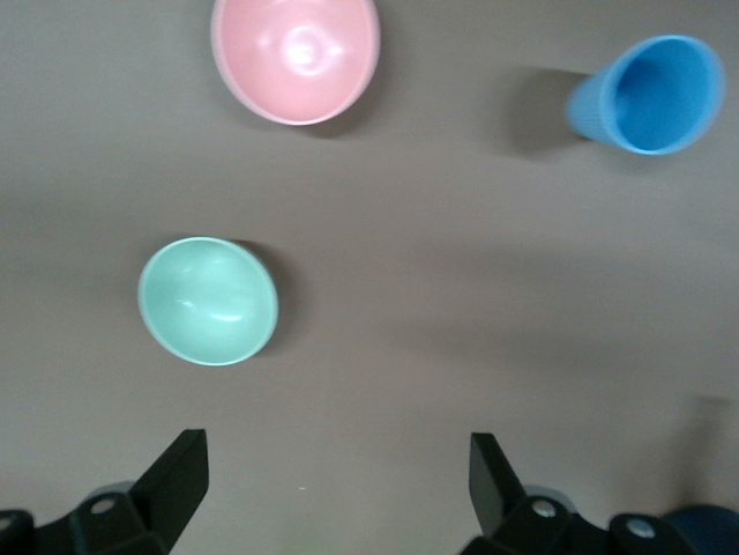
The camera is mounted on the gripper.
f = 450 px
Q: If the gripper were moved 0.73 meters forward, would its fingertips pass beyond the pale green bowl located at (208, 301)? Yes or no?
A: Yes
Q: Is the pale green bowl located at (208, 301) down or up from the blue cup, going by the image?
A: down
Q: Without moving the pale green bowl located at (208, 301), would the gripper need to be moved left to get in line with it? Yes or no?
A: Yes
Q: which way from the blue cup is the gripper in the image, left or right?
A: left
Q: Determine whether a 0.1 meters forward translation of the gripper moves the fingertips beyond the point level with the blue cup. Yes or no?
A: No
